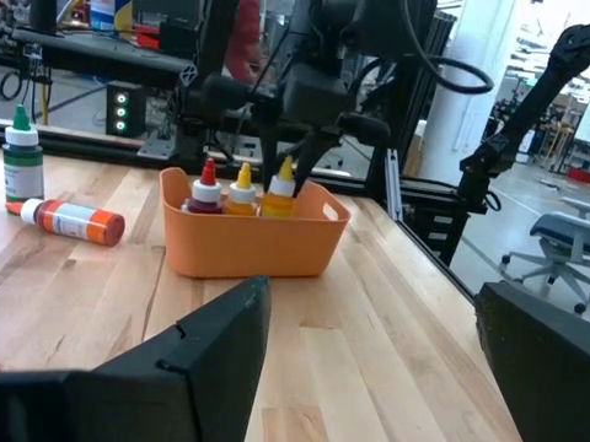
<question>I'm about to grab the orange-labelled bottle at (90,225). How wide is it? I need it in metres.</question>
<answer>Close to 0.035 m.</answer>
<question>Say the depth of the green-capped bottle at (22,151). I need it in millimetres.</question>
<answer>444 mm, roughly.</answer>
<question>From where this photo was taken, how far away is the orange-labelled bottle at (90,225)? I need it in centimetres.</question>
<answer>About 42.6 cm.</answer>
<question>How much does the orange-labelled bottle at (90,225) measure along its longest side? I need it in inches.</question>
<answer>Around 5.6 in long.</answer>
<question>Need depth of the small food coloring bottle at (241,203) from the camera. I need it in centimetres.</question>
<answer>44.3 cm or so.</answer>
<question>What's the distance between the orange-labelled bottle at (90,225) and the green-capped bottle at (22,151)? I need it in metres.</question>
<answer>Somewhere around 0.123 m.</answer>
